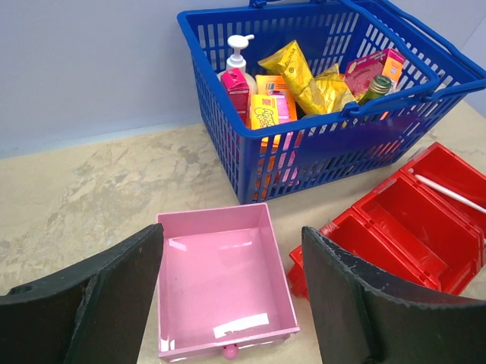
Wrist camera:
**Question:** Along the tool's pointing axis, how far past the tip is the pink box @ (225, 302)?
A: 3 centimetres
B: 6 centimetres
**Answer:** B

**Question:** Identify whether the pink box @ (225, 302) is left or right of the gripper in the image.
A: right
B: left
**Answer:** B

